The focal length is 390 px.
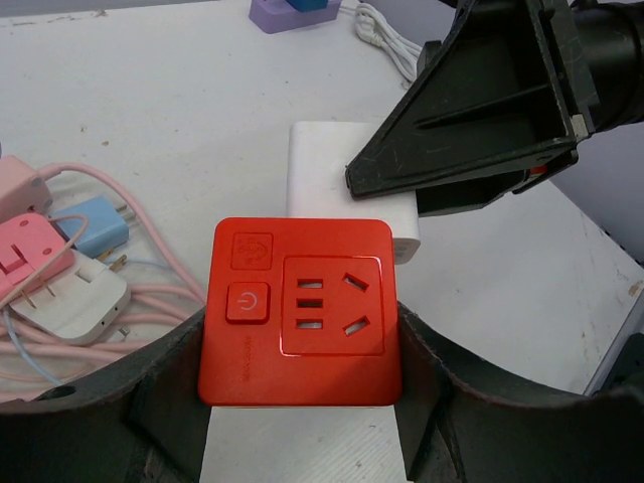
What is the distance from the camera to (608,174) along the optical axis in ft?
1.969

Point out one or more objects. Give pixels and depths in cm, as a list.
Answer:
- red square plastic socket cube (299, 312): 11.7 cm

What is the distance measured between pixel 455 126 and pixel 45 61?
462 millimetres

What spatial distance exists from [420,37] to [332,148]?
0.676 metres

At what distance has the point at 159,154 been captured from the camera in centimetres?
39.8

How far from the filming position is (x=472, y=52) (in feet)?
0.514

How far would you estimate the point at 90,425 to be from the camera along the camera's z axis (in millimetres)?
61

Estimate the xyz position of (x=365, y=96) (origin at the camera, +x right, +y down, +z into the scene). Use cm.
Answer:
(5.4, -21.5, 56.6)

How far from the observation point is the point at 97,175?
13.21 inches

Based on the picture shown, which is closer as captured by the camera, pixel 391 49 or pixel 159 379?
pixel 159 379

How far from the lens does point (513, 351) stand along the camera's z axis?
41.0cm

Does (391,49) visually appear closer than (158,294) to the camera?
No

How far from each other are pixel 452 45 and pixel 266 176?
0.298 meters

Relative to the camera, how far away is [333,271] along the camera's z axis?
12.2cm

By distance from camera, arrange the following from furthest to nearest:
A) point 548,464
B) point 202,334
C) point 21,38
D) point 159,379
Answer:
point 21,38 > point 202,334 > point 159,379 > point 548,464

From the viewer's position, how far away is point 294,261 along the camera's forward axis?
12.3cm

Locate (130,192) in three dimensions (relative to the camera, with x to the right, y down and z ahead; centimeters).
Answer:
(-18.6, -4.9, 36.5)

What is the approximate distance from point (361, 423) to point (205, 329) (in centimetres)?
24.7
